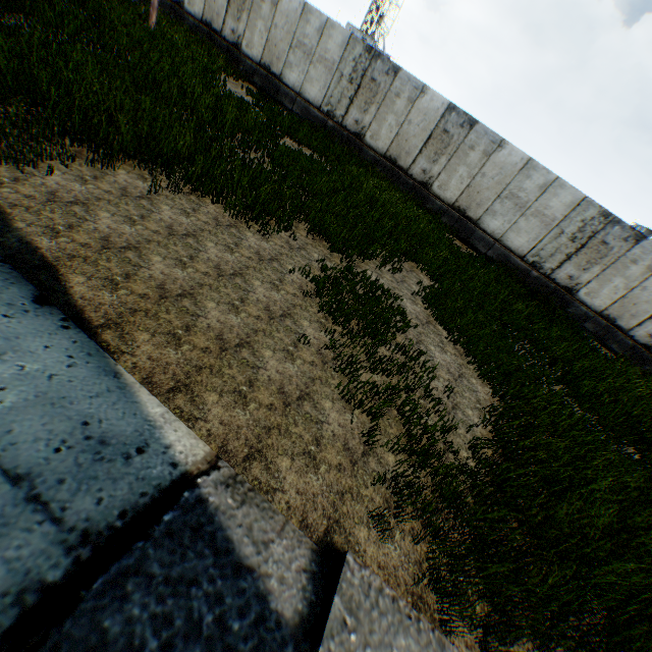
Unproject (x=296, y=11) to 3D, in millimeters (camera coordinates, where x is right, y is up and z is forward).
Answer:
(-1210, 13098, 13586)

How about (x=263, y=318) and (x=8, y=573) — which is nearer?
(x=8, y=573)

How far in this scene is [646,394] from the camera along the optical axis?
33.3 feet

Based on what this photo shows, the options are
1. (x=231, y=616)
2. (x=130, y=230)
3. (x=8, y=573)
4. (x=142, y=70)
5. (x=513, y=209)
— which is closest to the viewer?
(x=8, y=573)

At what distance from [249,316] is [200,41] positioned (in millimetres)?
16204

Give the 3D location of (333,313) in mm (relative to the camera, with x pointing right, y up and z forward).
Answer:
(127, 211, 5406)

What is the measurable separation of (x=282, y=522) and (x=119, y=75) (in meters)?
10.1

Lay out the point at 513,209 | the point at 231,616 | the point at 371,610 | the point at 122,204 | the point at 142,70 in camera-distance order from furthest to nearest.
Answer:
the point at 513,209, the point at 142,70, the point at 122,204, the point at 371,610, the point at 231,616

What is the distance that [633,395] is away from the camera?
9750 mm

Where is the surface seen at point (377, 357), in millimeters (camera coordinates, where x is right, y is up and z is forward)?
(783, -473, 4961)

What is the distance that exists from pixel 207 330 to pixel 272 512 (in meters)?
2.16

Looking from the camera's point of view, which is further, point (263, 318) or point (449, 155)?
point (449, 155)

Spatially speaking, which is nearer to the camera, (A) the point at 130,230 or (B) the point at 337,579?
(B) the point at 337,579

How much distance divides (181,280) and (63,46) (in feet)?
24.6

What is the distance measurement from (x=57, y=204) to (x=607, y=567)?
26.4ft

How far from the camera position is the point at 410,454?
4.05 metres

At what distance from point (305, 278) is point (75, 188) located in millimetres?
3545

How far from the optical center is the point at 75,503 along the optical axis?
2061 mm

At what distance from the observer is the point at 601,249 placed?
12320 millimetres

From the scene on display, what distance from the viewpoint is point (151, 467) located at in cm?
254

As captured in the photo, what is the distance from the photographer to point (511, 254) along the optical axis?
13.6 metres

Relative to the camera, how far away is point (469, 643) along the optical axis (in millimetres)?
2943

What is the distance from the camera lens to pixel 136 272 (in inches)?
160
